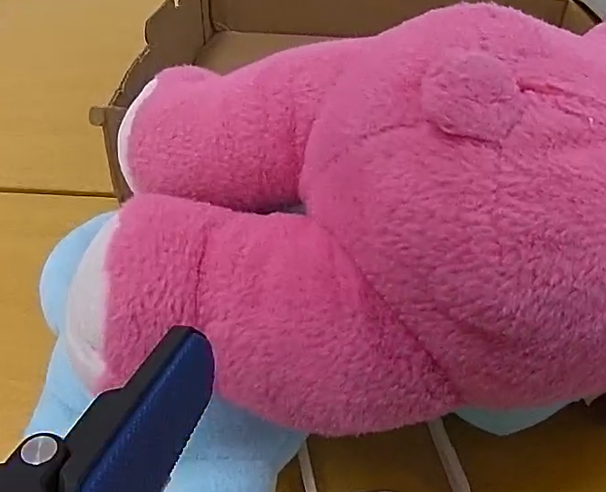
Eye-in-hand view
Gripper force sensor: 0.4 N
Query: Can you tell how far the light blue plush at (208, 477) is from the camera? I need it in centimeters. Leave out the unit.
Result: 20.1
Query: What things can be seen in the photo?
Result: A pink plush toy, a light blue plush item, a cardboard box and part of a gripper are in view on a yellowish-brown surface.
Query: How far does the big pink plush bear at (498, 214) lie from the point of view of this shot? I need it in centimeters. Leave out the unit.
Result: 13.9
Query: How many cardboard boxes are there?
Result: There is one cardboard box.
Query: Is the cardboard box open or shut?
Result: The cardboard box is open.
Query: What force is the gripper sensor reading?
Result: The gripper force sensor reads 0.4 N.
